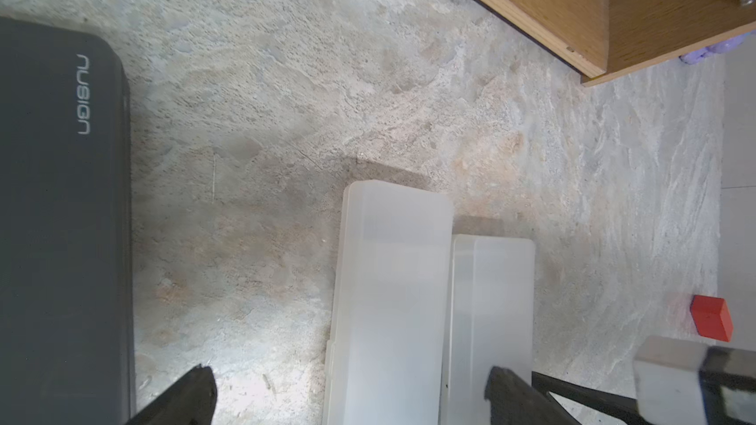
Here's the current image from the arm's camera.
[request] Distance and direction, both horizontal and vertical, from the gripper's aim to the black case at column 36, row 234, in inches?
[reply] left by 4.2 inches and up by 1.4 inches
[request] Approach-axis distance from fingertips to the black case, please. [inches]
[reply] approx. 0.9 inches
